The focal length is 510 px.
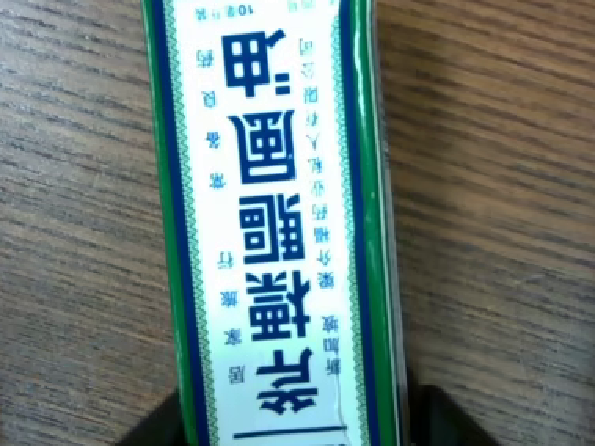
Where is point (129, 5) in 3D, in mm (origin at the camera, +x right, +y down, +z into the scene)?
(-32, -41, 96)

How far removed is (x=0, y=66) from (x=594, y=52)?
0.112m

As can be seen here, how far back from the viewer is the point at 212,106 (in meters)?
0.069

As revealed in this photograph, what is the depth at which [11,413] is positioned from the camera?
10.0 cm

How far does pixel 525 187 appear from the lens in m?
0.095

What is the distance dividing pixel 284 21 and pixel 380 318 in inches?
1.68

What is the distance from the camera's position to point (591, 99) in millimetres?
94

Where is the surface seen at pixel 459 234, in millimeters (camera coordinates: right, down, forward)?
(31, 2, 96)

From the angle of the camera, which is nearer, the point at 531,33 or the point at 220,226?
the point at 220,226

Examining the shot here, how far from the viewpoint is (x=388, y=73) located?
9.5 cm

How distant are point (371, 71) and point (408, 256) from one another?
0.040 meters

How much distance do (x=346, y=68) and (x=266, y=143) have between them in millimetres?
15

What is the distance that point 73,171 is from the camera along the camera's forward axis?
3.84 inches

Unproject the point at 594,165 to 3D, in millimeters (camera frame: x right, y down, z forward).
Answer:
(56, -11, 95)

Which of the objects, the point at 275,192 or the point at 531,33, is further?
the point at 531,33

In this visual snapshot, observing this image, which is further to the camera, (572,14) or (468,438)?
(572,14)

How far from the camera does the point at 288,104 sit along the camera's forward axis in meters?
0.069

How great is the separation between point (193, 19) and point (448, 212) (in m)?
0.057

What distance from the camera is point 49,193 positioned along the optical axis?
3.85 inches

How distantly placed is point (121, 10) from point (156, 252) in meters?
0.046

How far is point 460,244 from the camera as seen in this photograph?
9.6 cm
